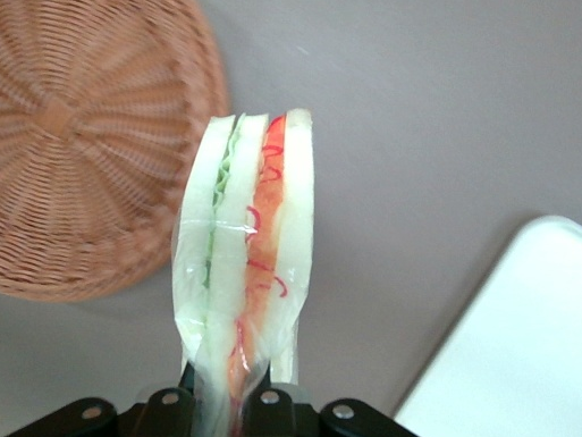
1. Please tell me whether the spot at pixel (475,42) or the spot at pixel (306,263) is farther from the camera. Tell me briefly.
Probably the spot at pixel (475,42).
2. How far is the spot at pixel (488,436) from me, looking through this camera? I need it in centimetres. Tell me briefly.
Around 43.8 centimetres.
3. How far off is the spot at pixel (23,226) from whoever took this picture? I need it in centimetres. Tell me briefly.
37.8 centimetres or so.
